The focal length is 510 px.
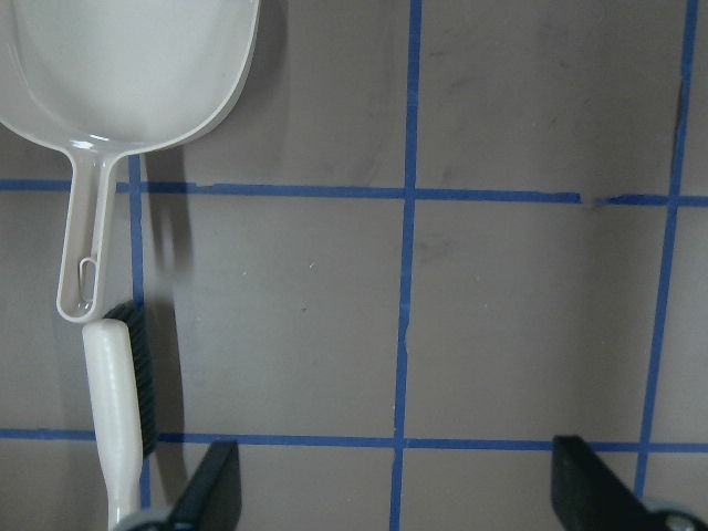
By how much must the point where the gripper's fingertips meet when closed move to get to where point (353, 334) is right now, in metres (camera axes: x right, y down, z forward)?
(-0.017, 0.008, 0.317)

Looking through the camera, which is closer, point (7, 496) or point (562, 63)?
point (562, 63)

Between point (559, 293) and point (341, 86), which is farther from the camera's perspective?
point (559, 293)

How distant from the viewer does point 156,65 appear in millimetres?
438

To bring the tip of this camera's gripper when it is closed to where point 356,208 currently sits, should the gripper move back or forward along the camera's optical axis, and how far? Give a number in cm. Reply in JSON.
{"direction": "forward", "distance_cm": 29.9}

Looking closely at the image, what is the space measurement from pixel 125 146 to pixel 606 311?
45.1 centimetres

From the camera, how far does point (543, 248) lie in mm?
465

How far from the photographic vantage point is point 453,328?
47.6 cm

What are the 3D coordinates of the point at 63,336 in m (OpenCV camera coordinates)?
(-0.277, 0.070, 0.475)

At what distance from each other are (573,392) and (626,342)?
2.67 inches

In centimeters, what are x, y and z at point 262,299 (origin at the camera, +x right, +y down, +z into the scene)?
(-9.0, 3.4, 47.1)

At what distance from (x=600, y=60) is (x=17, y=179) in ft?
1.718

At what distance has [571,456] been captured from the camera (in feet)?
0.435

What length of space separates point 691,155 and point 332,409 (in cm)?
40.1

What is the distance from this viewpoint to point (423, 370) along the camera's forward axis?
482mm

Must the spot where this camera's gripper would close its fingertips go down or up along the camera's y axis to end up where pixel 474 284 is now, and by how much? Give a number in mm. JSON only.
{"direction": "up", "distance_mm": 39}

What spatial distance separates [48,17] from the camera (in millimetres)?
432

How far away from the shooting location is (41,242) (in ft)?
1.516

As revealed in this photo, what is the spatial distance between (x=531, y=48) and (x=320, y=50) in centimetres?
18.2

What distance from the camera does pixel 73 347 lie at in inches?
18.76

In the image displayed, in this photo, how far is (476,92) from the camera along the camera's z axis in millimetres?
444

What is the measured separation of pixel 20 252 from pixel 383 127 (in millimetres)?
347

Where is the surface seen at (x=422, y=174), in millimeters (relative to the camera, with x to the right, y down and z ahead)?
(55, -78, 455)

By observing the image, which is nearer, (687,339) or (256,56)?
(256,56)

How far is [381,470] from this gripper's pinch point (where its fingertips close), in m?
0.366
